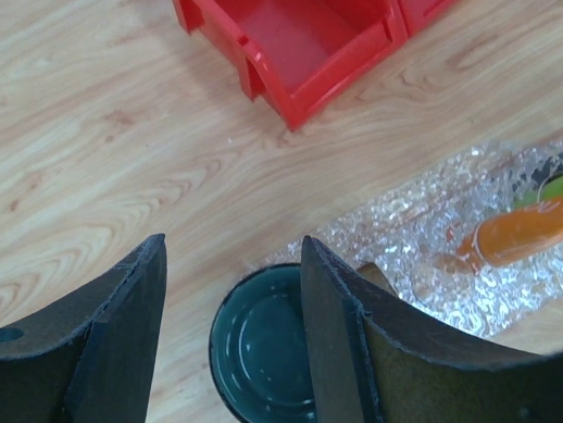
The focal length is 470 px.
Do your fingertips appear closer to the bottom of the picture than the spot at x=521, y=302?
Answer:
no
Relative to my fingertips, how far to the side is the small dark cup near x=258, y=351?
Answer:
1.6 centimetres right
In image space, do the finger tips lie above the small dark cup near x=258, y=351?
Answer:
yes
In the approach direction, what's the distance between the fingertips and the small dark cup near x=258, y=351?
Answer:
3.6 centimetres
